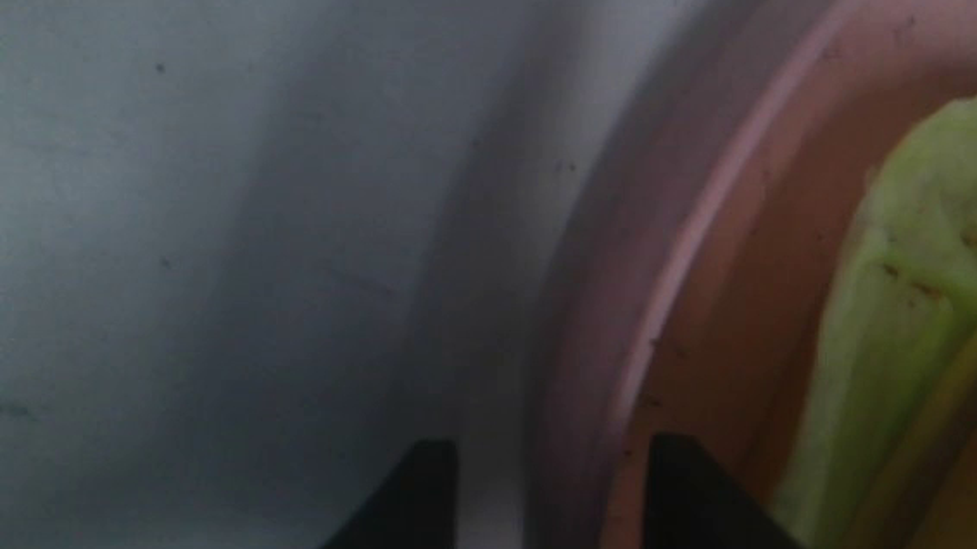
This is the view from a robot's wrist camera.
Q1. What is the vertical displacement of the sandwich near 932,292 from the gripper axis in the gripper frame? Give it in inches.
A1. 0.8 inches up

